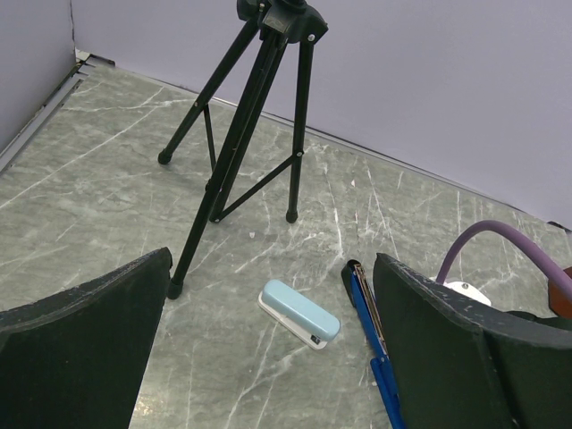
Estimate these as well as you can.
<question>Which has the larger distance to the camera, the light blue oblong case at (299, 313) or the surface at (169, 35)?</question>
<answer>the surface at (169, 35)</answer>
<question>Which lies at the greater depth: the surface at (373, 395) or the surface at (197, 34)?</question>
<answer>the surface at (197, 34)</answer>
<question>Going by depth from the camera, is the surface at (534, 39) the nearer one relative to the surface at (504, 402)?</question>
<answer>no</answer>
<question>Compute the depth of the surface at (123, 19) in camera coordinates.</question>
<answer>58.5 centimeters</answer>
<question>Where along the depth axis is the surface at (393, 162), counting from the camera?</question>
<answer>77.2 centimeters</answer>
